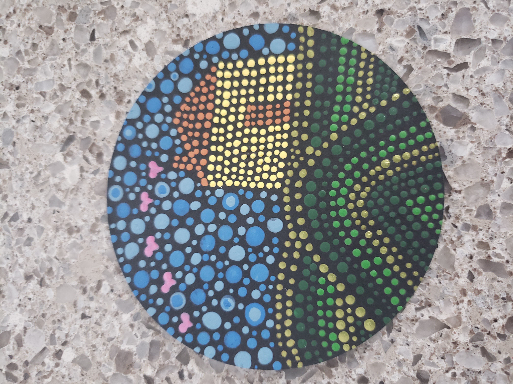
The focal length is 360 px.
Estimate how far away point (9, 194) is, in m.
0.124
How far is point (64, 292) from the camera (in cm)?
12.1
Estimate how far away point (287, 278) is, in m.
0.107
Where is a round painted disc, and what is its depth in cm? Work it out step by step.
Location: (274, 195)
Edge pixels: (233, 362), (315, 29)
Span in pixels = sqrt((315 - 233)^2 + (362 - 29)^2) = 343 px
Physical span: about 10.2 cm
Distance from the camera = focal length * physical span / span in pixels = 360 * 10.2 / 343 = 10.7 cm
